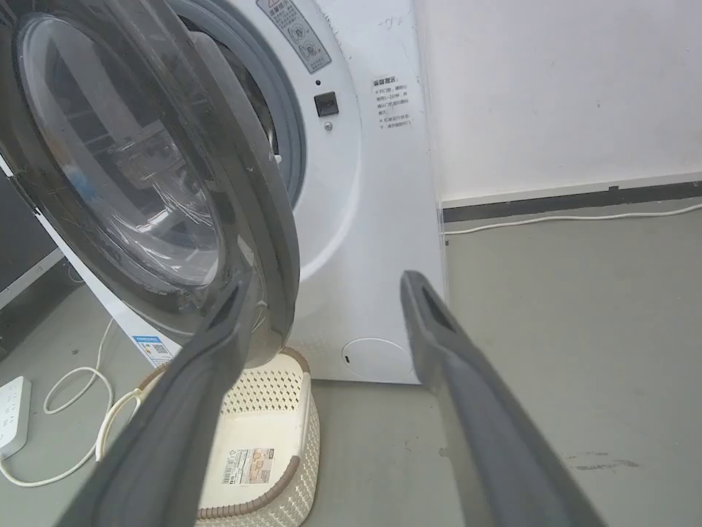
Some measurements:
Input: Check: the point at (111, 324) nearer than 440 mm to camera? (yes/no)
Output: no
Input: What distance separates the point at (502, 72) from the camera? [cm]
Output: approximately 76.8 cm
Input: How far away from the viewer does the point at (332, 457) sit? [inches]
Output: approximately 22.0 in
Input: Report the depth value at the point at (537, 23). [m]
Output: approximately 0.706 m
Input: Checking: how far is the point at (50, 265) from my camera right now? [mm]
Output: approximately 1060 mm
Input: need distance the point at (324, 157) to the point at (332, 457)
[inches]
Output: approximately 17.8 in
